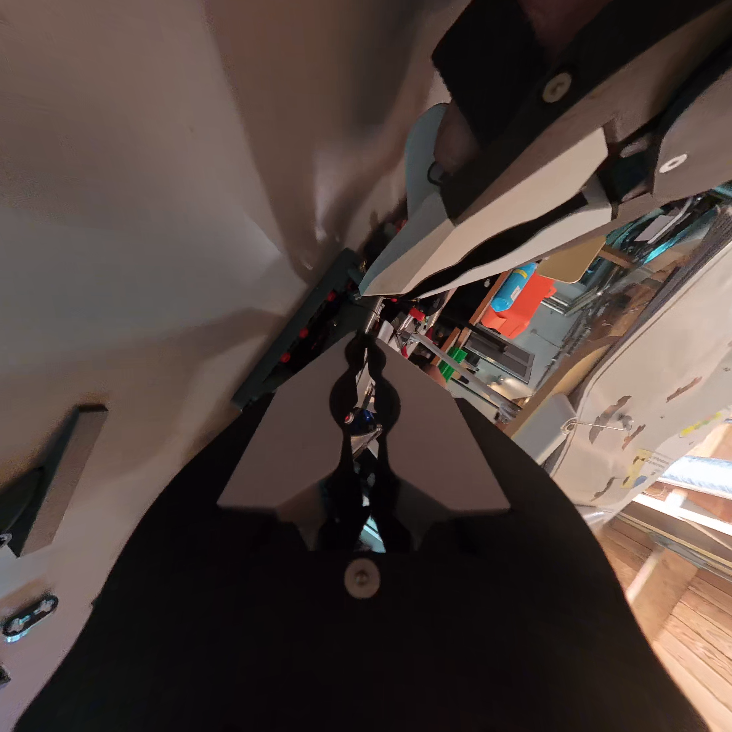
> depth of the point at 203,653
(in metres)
0.041 m, roughly.
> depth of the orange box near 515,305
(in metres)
2.043 m, roughly.
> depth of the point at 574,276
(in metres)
1.729 m, roughly.
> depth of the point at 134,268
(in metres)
0.081 m, roughly.
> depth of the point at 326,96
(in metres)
0.100 m, roughly.
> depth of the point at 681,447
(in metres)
0.374 m, roughly.
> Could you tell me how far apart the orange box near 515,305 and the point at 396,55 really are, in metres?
Best guess: 2.183 m.
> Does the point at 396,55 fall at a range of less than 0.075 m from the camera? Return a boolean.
False
